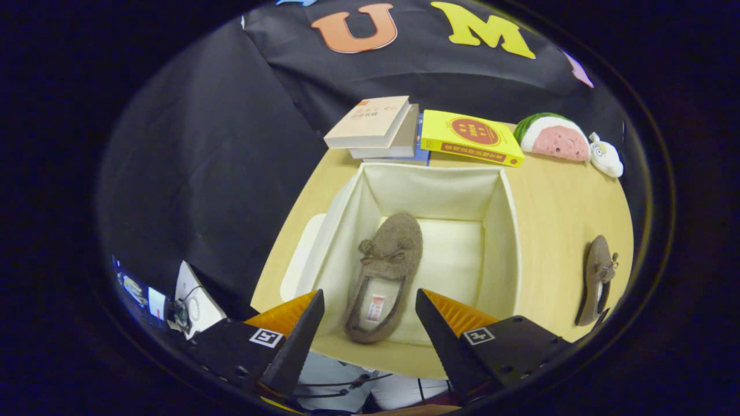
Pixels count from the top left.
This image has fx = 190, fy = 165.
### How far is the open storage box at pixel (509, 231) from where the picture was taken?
around 6.3 in

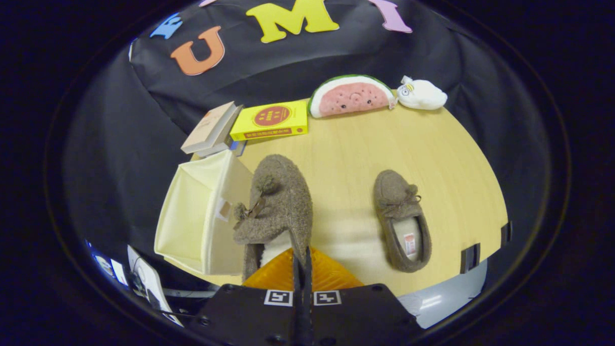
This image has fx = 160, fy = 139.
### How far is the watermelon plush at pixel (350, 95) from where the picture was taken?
around 17.6 in

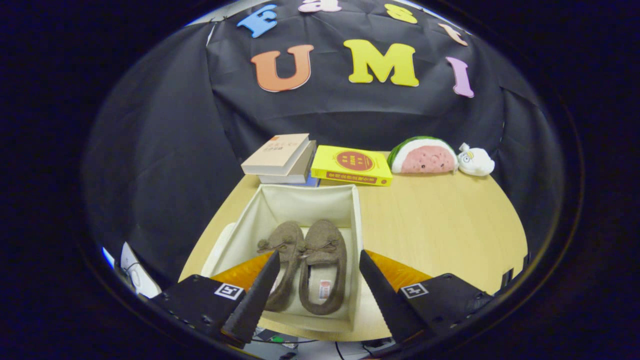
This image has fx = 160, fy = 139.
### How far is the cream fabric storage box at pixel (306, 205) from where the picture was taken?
around 12.1 in

